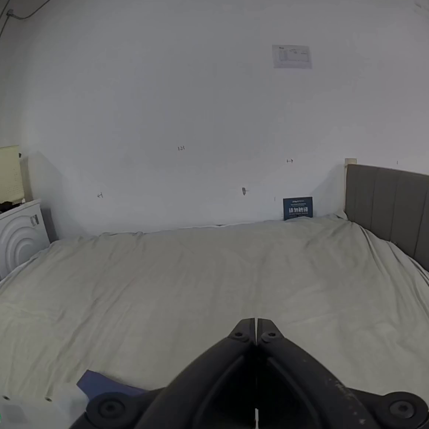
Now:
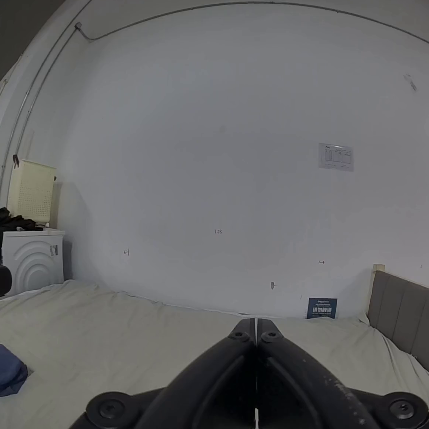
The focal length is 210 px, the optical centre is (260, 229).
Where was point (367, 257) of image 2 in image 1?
[337, 153]
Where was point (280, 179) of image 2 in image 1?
[235, 85]
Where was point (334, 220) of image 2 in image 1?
[297, 117]
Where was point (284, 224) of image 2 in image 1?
[246, 128]
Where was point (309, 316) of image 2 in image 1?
[286, 217]
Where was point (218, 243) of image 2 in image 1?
[183, 160]
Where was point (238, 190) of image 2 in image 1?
[194, 103]
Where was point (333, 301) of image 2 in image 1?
[309, 200]
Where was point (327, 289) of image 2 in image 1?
[300, 190]
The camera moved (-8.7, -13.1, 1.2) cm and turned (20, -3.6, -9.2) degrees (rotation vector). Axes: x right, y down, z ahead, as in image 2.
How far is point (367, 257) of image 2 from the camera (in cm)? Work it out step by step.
In image 1: (337, 153)
Lens distortion: too large to triangulate
Estimated depth ≈ 118.0 cm
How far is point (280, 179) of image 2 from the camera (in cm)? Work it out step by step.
In image 1: (235, 85)
Lens distortion: too large to triangulate
Estimated depth ≈ 119.9 cm
